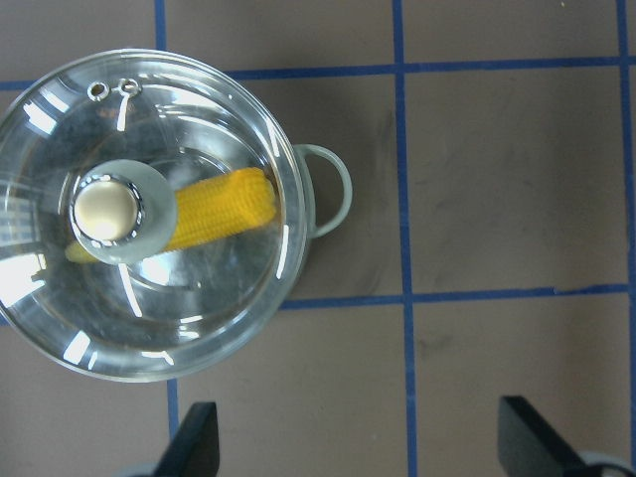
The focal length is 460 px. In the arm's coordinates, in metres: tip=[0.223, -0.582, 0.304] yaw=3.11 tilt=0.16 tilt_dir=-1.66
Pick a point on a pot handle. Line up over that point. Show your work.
Pot handle: at (334, 189)
Where the gripper would land: (331, 316)
Error right in the image ≈ 0.005 m
Error up in the image ≈ 0.126 m
Image right, in the arm's axes = (cos(yaw), sin(yaw)) = (cos(3.11), sin(3.11)) = (-1.000, 0.032)
Image up, in the arm's axes = (-sin(yaw), cos(yaw)) = (-0.032, -1.000)
Move = error right × image right + error up × image up = 0.005 × (-1.000, 0.032) + 0.126 × (-0.032, -1.000) = (-0.009, -0.126) m
New position = tip + move = (0.223, -0.582) + (-0.009, -0.126) = (0.214, -0.708) m
Length of the move = √((-0.009)² + (-0.126)²) = 0.126 m
Lined up already (within 0.02 m)? 0.126 ≥ 0.02, so no
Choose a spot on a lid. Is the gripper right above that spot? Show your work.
Lid: at (199, 318)
Where the gripper would land: (331, 316)
Error right in the image ≈ -0.117 m
Error up in the image ≈ 0.005 m
Image right, in the arm's axes = (cos(yaw), sin(yaw)) = (cos(3.11), sin(3.11)) = (-1.000, 0.032)
Image up, in the arm's axes = (-sin(yaw), cos(yaw)) = (-0.032, -1.000)
Move = error right × image right + error up × image up = -0.117 × (-1.000, 0.032) + 0.005 × (-0.032, -1.000) = (0.117, -0.009) m
New position = tip + move = (0.223, -0.582) + (0.117, -0.009) = (0.340, -0.591) m
Length of the move = √(0.117² + (-0.009)²) = 0.117 m
Lined up (within 0.02 m)? 0.117 ≥ 0.02, so no
